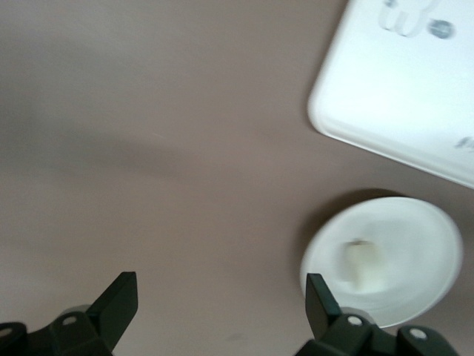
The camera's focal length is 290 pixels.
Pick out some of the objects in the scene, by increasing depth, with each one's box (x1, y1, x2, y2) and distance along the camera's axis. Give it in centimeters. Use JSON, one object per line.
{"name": "white plastic tray", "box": [308, 0, 474, 188], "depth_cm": 30.9}
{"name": "white plate", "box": [301, 197, 462, 327], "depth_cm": 38.3}

